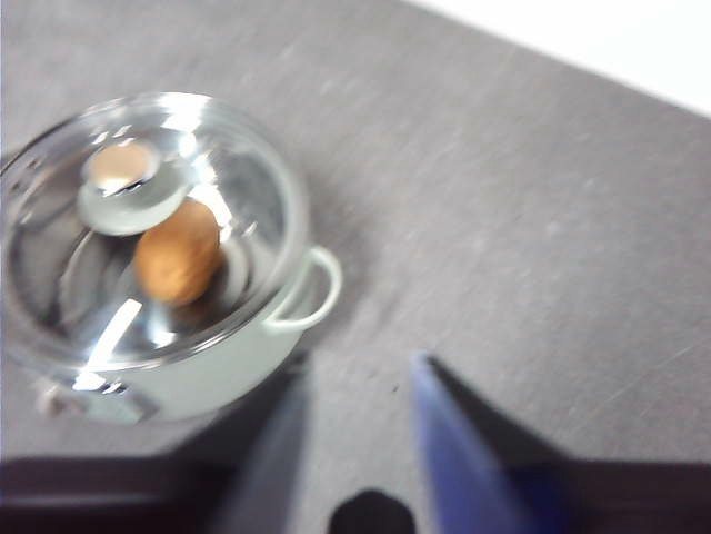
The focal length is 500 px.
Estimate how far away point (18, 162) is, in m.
0.383
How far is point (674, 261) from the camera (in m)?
0.538
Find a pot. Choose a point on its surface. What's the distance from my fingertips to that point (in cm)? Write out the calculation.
Where the fingertips would meet: pixel (363, 362), depth ≈ 13.4 cm
Pot: pixel (211, 372), depth ≈ 36.3 cm
Forward = object depth − fingertip depth = 36.3 − 13.4 = 22.9 cm
Right of the fingertips ≈ -11.0 cm
Down from the fingertips ≈ 5.1 cm
Total distance = √(forward² + right² + down²) = √(22.9² + (-11.0)² + 5.1²) = 25.9 cm
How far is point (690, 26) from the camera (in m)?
0.589
